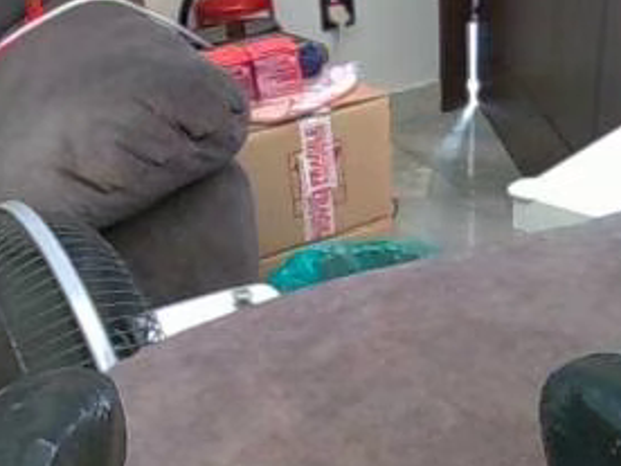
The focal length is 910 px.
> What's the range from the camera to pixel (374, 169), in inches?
about 48.9 inches
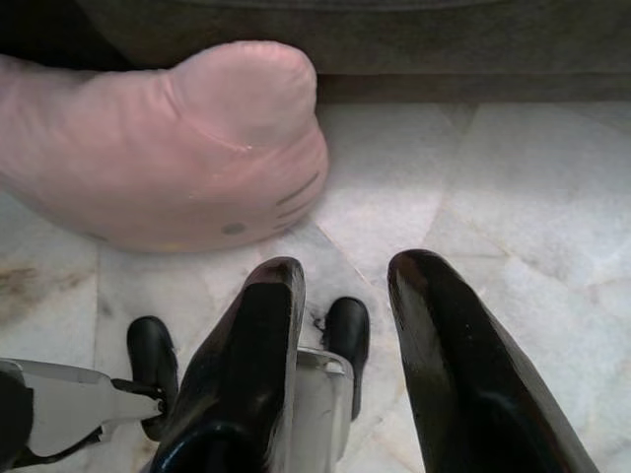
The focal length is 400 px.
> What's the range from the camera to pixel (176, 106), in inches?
about 15.1 inches
